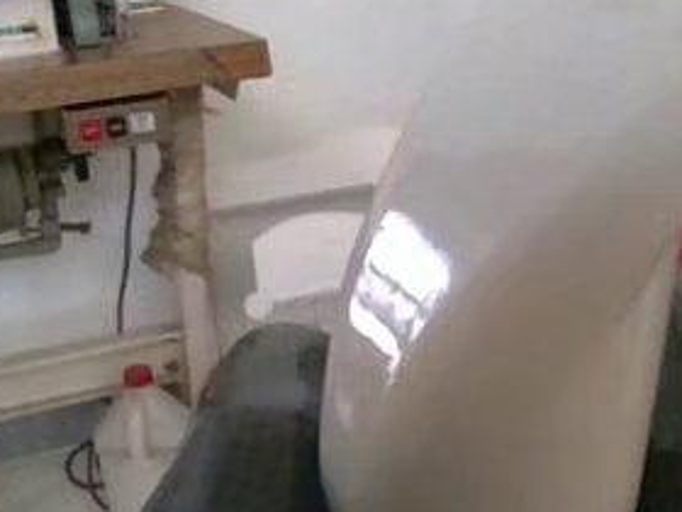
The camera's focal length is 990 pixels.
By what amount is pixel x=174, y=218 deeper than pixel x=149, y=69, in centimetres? 28.8
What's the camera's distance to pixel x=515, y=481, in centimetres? 5.8
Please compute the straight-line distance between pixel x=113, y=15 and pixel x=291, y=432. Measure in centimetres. 102.5
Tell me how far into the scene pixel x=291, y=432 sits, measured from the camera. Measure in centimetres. 6.9
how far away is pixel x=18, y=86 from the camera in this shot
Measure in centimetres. 91.4
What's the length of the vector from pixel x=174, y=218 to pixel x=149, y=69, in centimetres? 31.6
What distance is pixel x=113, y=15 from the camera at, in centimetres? 103.4
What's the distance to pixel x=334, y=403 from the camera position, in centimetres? 6.3
